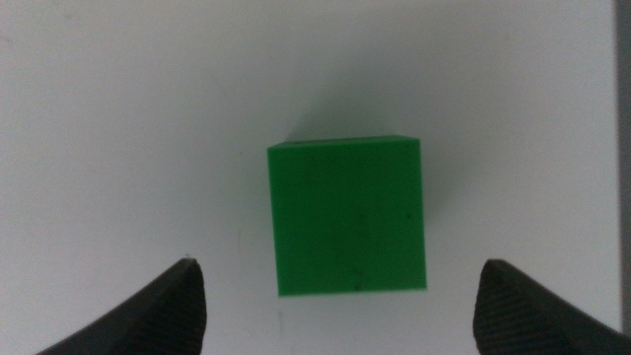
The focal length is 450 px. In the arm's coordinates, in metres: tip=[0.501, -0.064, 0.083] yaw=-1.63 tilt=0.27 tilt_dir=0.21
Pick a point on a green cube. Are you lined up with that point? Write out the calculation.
Green cube: pixel (347, 217)
Going straight down, the gripper lands at: (342, 262)
Error right in the image: about 0.001 m
Error up in the image: about 0.016 m
Image right, in the arm's axes = (cos(yaw), sin(yaw)) = (cos(-1.63), sin(-1.63)) = (-0.059, -0.998)
Image up, in the arm's axes = (-sin(yaw), cos(yaw)) = (0.998, -0.059)
Move = error right * image right + error up * image up = 0.001 * (-0.059, -0.998) + 0.016 * (0.998, -0.059) = (0.016, -0.002) m
New position = tip + move = (0.501, -0.064) + (0.016, -0.002) = (0.517, -0.066) m
Distance to move = sqrt(0.016^2 + (-0.002)^2) = 0.016 m
Lined up (within 0.02 m)? 0.016 < 0.02, so yes
